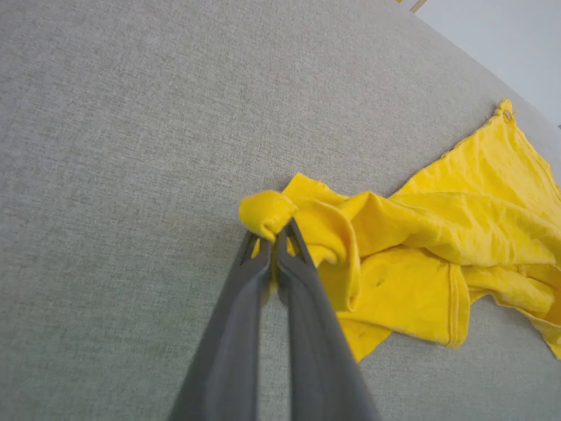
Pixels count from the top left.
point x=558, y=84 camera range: 1244 millimeters.
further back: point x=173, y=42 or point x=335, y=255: Point x=173, y=42.
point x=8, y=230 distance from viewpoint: 111 millimeters.
